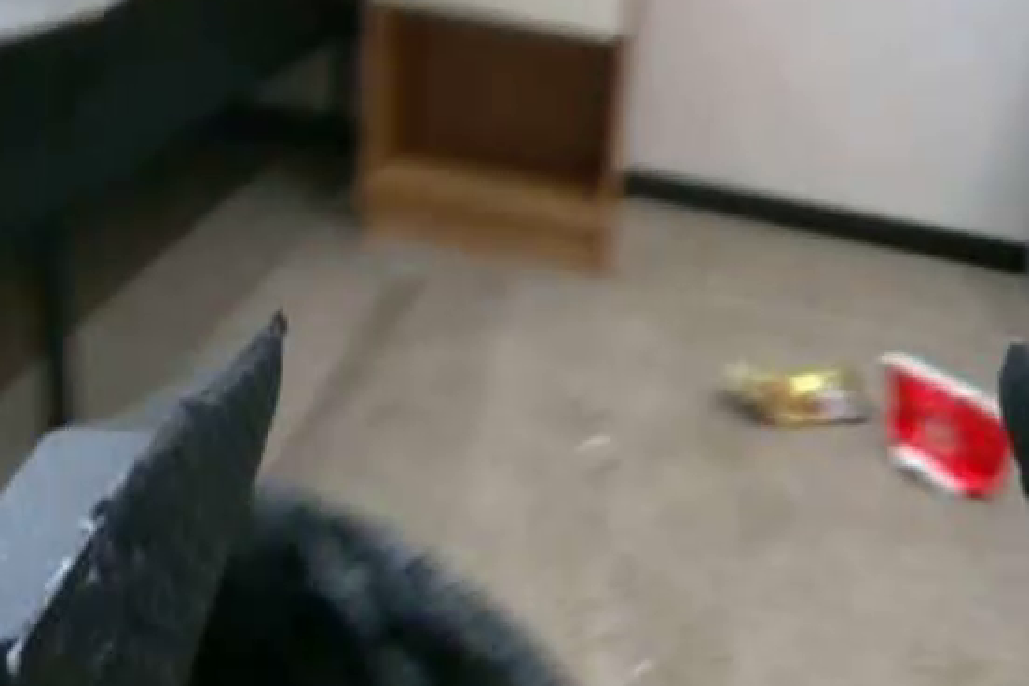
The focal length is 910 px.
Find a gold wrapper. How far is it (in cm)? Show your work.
Position in the image: (815, 396)
Endpoints: (727, 394), (867, 399)
Apparent size = sqrt((867 - 727)^2 + (399 - 394)^2) = 140 px
Physical size: about 18.7 cm
Depth = focal length * physical size / apparent size = 910 * 18.7 / 140 = 121.5 cm
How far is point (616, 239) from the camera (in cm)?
156.9
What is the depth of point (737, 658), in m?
0.782
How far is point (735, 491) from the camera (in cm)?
99.4
